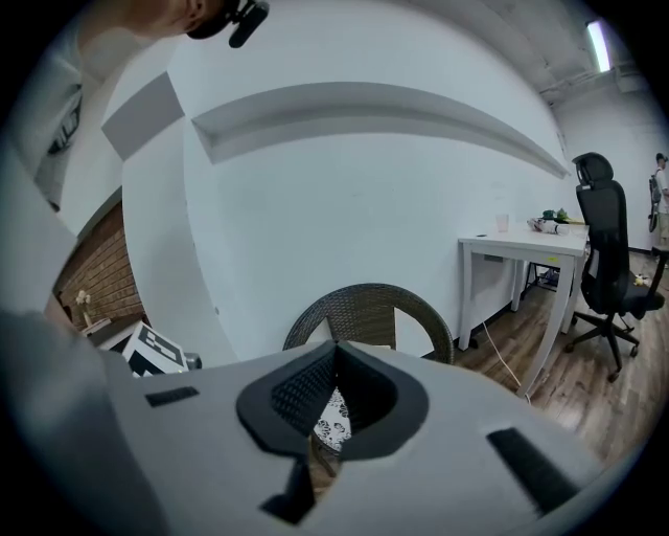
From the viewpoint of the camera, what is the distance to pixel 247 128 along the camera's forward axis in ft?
1.718

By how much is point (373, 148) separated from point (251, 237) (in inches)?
26.42

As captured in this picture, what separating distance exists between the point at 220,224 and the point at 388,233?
741mm

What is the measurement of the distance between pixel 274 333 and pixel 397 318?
617 mm

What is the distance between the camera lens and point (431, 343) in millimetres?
840

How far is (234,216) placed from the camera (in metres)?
0.584

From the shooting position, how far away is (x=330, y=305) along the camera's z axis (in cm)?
65.1

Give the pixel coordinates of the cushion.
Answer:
(332,416)

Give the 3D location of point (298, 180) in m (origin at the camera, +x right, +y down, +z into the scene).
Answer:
(-0.155, -0.346, 0.601)

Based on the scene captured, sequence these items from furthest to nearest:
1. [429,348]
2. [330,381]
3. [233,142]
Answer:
[429,348] > [233,142] > [330,381]

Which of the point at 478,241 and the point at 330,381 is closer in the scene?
the point at 330,381

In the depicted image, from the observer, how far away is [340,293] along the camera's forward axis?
664 millimetres

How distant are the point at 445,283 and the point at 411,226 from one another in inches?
15.45

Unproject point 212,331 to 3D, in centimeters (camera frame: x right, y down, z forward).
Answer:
(-44.1, 24.0, 45.7)

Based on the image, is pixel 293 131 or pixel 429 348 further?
pixel 429 348

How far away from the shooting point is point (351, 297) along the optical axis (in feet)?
2.151

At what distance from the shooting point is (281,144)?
0.564m

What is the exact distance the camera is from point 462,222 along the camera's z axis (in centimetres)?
74.1
